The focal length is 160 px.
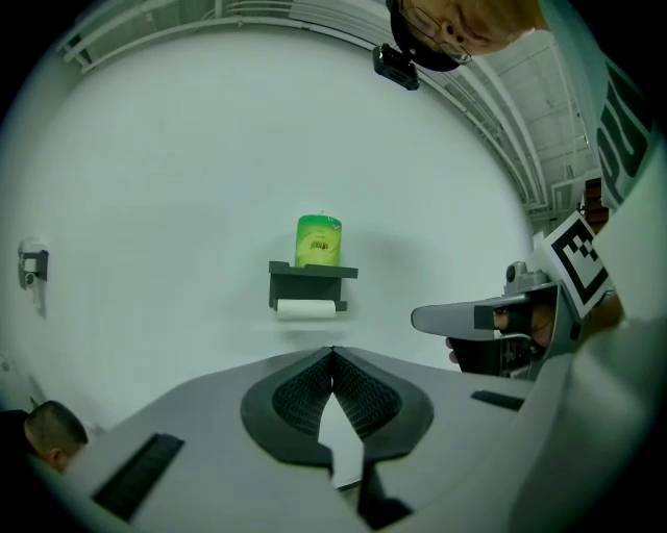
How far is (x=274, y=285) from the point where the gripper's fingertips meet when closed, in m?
0.27

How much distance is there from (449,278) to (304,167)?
2.126 ft

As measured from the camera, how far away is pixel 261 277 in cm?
32.8

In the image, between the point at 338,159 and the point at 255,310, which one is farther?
the point at 338,159

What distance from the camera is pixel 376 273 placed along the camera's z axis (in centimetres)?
42.8

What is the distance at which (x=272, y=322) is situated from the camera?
0.33 m

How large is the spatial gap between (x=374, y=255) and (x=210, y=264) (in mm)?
409

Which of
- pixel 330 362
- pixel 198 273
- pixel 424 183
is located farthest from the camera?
pixel 424 183

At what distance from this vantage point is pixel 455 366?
1.913ft

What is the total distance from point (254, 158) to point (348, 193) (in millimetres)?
262

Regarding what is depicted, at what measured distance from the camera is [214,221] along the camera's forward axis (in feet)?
0.97

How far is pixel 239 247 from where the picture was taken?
314mm

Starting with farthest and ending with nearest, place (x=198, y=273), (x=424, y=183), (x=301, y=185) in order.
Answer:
(x=424, y=183) > (x=301, y=185) > (x=198, y=273)

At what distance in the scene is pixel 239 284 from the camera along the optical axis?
1.023ft

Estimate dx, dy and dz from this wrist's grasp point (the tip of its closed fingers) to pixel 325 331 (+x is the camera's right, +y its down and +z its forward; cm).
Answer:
(-2.8, 10.8, 26.7)

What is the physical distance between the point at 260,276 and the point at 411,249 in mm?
445

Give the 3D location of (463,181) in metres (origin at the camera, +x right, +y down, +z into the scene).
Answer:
(0.696, -0.462, 0.640)

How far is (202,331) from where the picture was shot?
281mm

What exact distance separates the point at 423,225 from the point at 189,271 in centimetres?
69.4

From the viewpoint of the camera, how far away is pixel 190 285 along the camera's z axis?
277 millimetres

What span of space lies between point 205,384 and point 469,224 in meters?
0.98

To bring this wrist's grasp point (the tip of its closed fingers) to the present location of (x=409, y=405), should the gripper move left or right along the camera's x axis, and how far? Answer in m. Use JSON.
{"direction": "right", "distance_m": 0.019}

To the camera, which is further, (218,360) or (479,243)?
(479,243)

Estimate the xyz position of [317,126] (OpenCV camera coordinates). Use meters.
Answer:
(-0.049, -0.426, 0.378)

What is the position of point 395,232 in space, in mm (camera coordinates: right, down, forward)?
(189, -106, 455)

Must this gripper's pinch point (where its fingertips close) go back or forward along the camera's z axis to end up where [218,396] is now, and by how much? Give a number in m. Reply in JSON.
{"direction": "back", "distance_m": 0.067}
